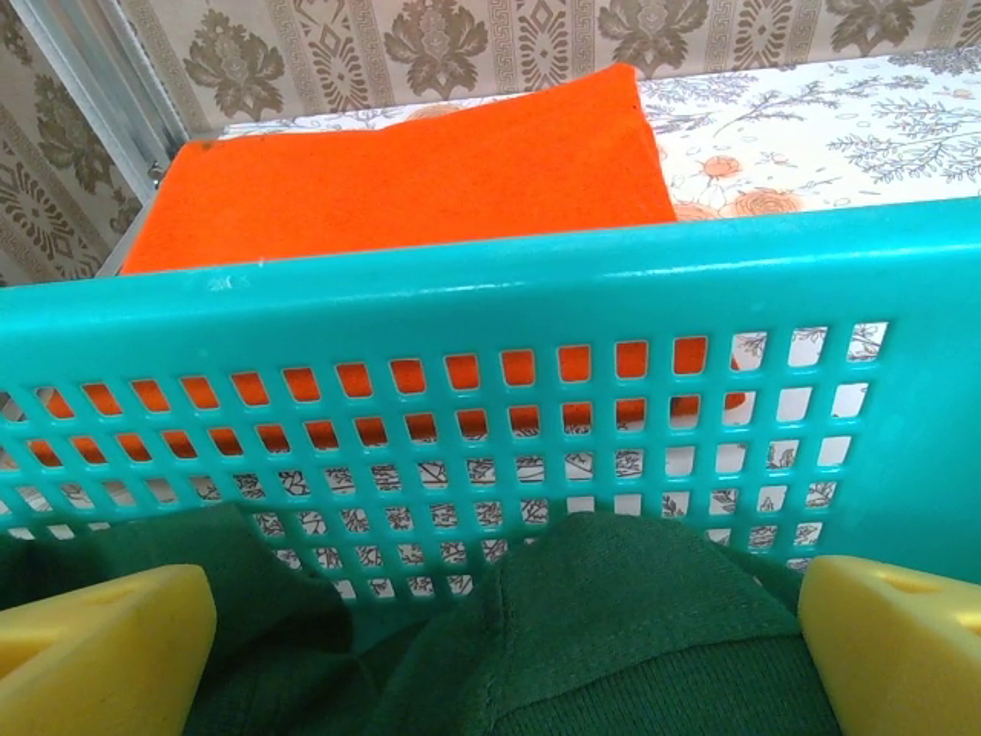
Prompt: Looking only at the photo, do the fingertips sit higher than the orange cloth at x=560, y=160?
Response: no

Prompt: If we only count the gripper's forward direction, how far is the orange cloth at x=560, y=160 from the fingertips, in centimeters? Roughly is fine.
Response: 21 cm

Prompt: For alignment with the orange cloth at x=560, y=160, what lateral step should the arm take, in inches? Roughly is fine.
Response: right by 1 in

